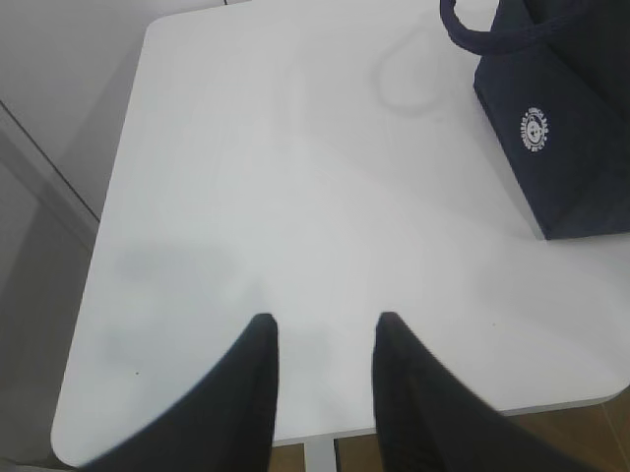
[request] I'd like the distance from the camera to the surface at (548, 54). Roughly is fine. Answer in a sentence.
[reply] The z-distance from the camera to the surface at (548, 54) is 14 inches.
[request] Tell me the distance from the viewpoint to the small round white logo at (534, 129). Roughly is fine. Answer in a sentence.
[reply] Relative to the camera, the small round white logo at (534, 129) sits at a depth of 15 inches.
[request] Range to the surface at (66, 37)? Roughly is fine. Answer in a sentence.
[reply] In this image, the depth of the surface at (66, 37) is roughly 26 inches.
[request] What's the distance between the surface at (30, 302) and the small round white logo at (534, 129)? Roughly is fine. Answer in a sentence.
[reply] A straight line from the surface at (30, 302) to the small round white logo at (534, 129) would be 27 inches long.
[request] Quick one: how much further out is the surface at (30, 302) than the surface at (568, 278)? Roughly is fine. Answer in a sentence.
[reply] The surface at (30, 302) is more remote from the camera than the surface at (568, 278) by 13 inches.
